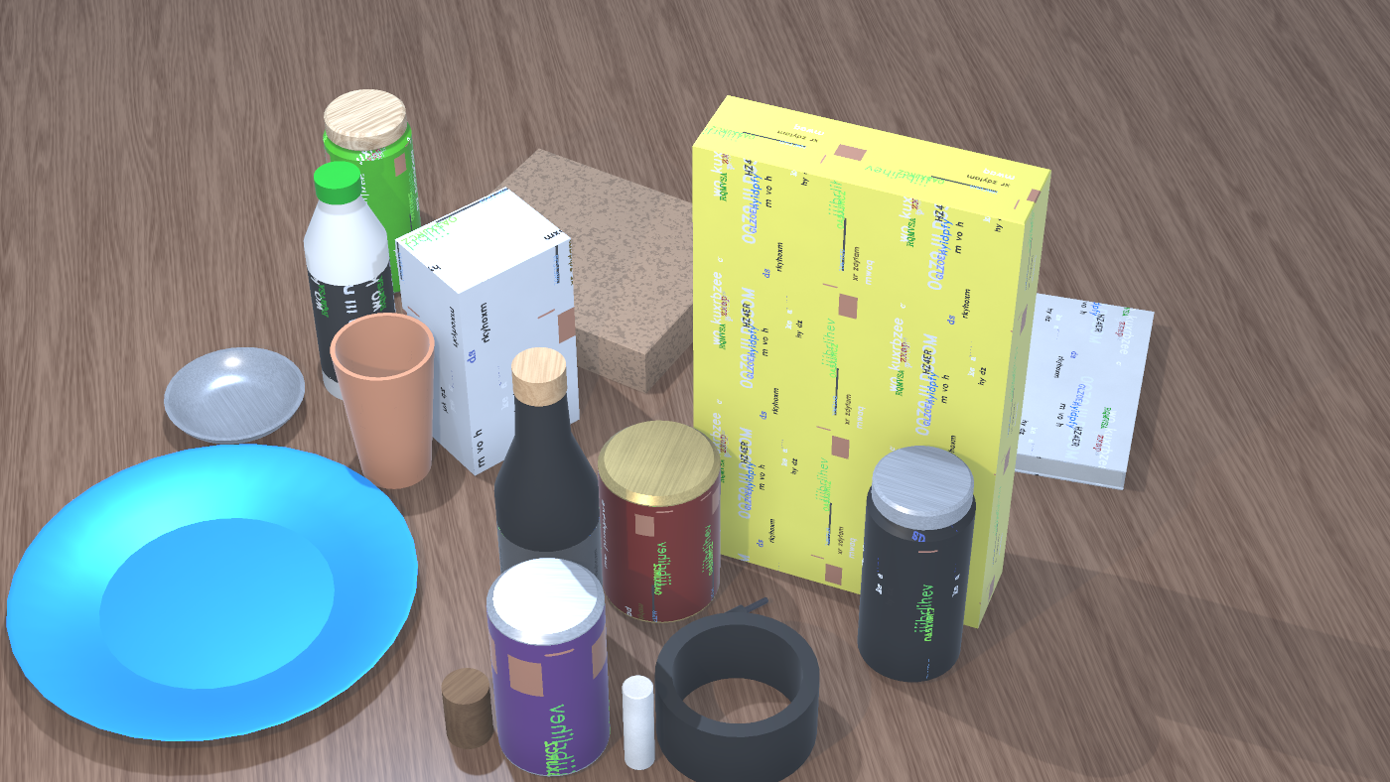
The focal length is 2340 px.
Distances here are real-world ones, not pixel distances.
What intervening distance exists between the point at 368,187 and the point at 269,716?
41.2cm

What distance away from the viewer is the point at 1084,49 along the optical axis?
1926mm

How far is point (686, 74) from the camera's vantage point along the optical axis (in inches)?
74.80

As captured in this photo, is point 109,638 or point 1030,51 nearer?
point 109,638

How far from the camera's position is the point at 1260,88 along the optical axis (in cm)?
188.3

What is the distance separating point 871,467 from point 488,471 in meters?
0.29

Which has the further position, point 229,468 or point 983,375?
point 229,468

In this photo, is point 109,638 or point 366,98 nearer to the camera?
point 109,638

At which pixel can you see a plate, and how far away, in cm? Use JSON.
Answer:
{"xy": [211, 592], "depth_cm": 146.9}

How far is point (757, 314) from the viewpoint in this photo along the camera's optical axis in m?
1.35

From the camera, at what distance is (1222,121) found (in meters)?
1.85

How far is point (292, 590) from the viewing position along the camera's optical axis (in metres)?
1.47

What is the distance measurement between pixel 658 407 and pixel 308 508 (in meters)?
0.25

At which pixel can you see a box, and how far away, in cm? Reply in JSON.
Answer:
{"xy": [856, 327], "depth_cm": 133.0}

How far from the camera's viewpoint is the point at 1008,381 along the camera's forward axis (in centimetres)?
131.8

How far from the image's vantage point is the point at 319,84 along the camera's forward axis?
1.89m

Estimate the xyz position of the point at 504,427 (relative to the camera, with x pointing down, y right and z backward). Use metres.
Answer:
(0.024, -0.125, -1.545)

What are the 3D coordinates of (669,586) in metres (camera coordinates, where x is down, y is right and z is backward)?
(0.119, -0.015, -1.428)

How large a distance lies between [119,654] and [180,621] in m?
0.04
